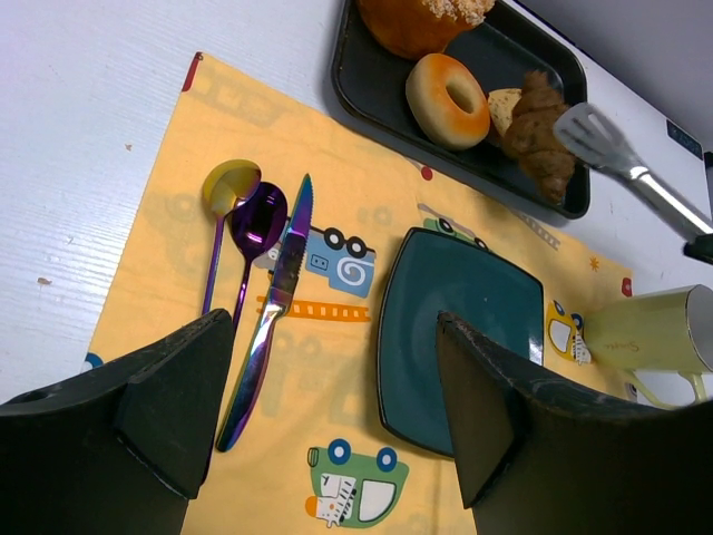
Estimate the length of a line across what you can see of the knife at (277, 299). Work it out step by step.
Real span ≈ 20.1 cm
Opposite edges: (228, 449), (312, 194)
Apparent span = √((312 − 228)² + (449 − 194)²) = 268 px
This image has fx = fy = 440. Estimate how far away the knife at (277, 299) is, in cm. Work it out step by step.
Depth = focal length × real span / apparent span = 440 × 20.1 / 268 = 33.0 cm
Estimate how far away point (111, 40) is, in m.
0.310
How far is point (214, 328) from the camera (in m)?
0.128
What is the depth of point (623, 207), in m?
0.590
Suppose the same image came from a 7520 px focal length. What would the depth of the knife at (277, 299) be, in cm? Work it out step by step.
Depth = focal length × real span / apparent span = 7520 × 20.1 / 268 = 564.0 cm
